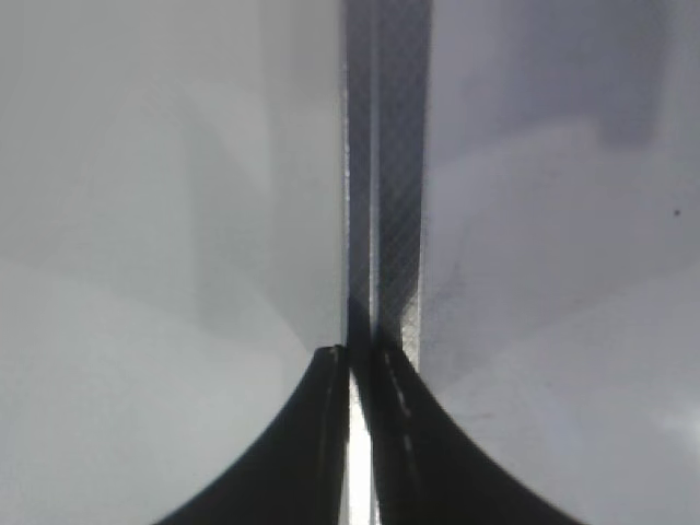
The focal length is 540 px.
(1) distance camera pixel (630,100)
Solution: 118 millimeters
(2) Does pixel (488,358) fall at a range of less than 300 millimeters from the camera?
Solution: Yes
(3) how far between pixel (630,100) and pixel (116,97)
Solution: 112 millimeters
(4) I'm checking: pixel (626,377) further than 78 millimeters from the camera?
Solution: Yes
